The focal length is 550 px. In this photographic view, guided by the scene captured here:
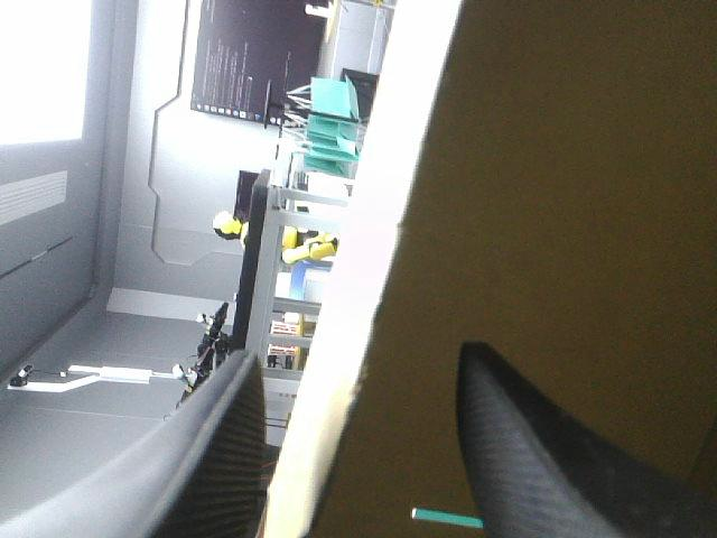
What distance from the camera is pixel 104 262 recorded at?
477.9cm

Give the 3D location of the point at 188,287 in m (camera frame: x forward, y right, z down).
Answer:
(4.937, -1.468, 0.411)

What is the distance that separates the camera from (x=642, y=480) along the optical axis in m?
0.069

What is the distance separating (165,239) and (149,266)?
0.294 m

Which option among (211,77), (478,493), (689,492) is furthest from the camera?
(211,77)

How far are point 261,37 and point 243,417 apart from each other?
4.534 m

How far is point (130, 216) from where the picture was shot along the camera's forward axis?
4.716 m

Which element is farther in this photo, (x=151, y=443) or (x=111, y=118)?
(x=111, y=118)

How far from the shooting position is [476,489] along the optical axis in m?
0.105

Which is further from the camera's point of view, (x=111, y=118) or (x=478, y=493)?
(x=111, y=118)

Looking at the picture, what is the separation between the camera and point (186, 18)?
4.253 m

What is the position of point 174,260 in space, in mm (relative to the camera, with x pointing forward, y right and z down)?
(4845, -1567, 168)

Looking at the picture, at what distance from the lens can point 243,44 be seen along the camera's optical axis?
4296 mm

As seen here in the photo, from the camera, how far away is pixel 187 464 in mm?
75

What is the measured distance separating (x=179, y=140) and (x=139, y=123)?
1.098ft

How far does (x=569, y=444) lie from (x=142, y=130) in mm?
4852

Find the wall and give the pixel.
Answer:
(560, 167)

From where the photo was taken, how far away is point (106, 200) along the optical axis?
182.19 inches
